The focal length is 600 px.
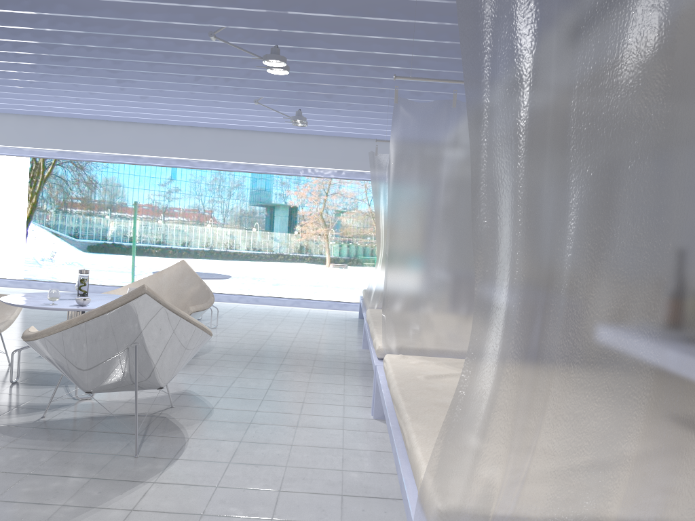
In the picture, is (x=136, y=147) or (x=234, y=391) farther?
(x=136, y=147)

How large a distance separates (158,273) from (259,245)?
210 inches

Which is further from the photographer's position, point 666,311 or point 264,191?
point 264,191

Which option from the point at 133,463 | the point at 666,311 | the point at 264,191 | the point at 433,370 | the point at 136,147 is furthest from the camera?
the point at 264,191

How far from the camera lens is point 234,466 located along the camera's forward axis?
103 inches

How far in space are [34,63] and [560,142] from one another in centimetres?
570

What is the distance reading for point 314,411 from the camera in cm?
353

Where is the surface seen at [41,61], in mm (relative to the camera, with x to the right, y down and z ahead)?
(-2854, -1855, 5606)

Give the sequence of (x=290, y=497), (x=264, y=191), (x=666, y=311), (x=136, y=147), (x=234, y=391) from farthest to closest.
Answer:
(x=264, y=191) > (x=136, y=147) > (x=234, y=391) > (x=290, y=497) > (x=666, y=311)

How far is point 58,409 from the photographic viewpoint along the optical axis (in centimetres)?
324

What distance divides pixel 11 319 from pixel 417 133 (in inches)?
115

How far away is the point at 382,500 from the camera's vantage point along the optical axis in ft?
7.81

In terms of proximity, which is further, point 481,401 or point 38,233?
point 38,233

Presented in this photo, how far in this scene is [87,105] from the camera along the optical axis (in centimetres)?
771

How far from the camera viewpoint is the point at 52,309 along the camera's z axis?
10.9 ft

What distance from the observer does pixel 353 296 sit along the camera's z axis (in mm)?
10309

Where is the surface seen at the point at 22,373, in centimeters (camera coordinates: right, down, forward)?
(-213, 74, 393)

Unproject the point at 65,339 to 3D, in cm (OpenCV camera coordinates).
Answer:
(-125, 35, 267)

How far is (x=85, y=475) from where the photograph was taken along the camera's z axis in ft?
7.95

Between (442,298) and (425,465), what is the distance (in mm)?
1839

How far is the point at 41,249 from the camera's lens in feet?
33.7

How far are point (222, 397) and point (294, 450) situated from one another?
98 cm

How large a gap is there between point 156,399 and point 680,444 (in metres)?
2.93
